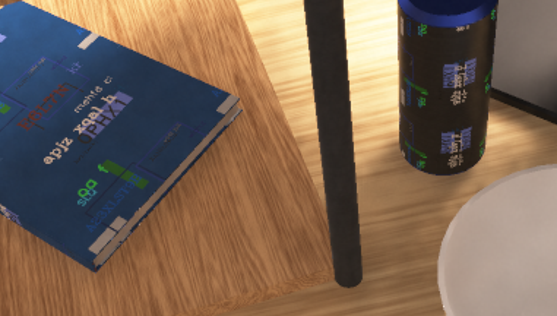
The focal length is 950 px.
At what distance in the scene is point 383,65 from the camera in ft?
2.21

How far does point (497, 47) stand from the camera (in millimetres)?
660

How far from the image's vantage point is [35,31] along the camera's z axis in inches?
27.49

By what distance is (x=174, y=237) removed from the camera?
0.58 metres

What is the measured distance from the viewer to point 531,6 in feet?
2.24

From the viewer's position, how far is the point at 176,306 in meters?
0.55
